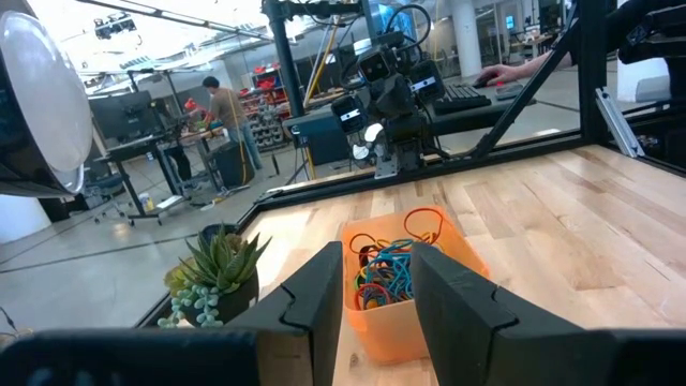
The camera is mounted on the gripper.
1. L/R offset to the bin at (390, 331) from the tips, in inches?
0.8in to the right.
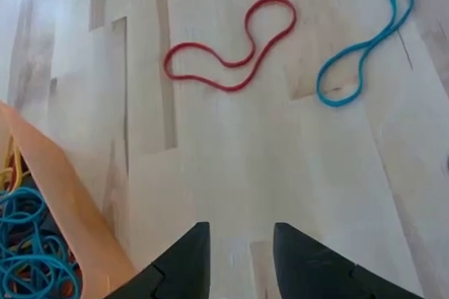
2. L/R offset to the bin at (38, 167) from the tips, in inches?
4.8in to the left.
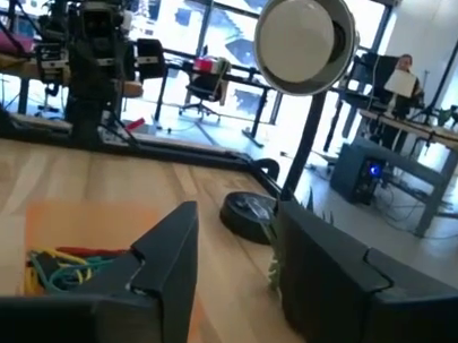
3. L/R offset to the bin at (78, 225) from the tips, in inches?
7.1in to the left.
